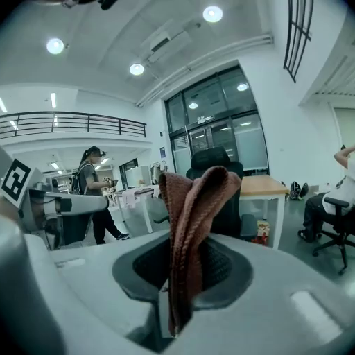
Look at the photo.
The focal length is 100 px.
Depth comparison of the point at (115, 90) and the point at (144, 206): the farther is the point at (115, 90).
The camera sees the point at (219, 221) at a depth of 0.79 m.
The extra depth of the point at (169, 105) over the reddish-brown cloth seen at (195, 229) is 4.26 m.
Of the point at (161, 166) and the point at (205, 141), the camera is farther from the point at (161, 166).
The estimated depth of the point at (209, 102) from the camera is 3.23 m.
